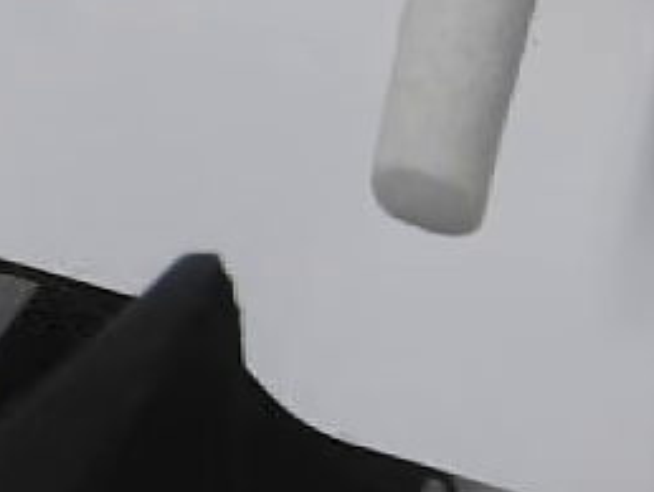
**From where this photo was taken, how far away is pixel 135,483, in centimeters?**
9.6cm

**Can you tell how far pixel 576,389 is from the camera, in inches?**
13.7in

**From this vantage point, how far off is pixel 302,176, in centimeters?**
35.5cm

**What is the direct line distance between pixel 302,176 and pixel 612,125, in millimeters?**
89mm

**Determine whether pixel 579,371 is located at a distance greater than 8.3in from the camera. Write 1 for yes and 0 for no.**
1

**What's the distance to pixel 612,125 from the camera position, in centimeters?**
32.3cm

